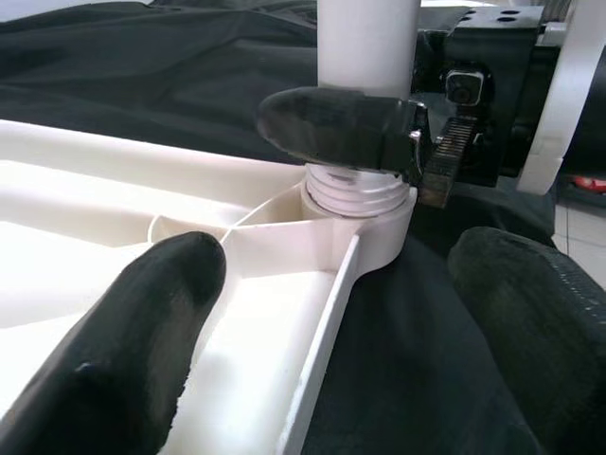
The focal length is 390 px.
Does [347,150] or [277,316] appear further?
[277,316]

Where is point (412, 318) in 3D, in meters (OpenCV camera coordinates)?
(0.042, 0.036, 0.149)

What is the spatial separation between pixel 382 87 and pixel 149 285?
0.296 feet

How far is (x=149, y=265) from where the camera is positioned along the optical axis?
0.07 m

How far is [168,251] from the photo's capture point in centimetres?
8.0

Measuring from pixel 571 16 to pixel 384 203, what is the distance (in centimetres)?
7.4

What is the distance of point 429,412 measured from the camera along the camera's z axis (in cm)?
12.4

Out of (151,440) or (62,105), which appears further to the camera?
(62,105)

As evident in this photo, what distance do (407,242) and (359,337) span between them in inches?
2.13

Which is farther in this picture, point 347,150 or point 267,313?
point 267,313

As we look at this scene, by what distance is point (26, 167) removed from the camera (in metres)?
0.20

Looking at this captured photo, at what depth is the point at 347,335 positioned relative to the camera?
146 mm

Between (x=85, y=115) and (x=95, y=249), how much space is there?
0.15m

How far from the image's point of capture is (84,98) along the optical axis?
11.94 inches

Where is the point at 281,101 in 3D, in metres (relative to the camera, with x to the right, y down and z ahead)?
(-0.007, -0.039, 0.120)

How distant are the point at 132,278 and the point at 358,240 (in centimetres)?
8.0

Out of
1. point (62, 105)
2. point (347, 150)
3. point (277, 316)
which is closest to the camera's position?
point (347, 150)

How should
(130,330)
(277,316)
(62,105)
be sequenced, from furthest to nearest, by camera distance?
1. (62,105)
2. (277,316)
3. (130,330)

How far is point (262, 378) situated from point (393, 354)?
0.157ft

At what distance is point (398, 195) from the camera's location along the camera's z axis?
138mm

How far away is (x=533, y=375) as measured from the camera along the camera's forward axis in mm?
66

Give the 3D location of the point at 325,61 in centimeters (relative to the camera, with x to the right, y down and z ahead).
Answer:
(0.6, -5.2, 12.2)

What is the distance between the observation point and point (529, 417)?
0.07 m
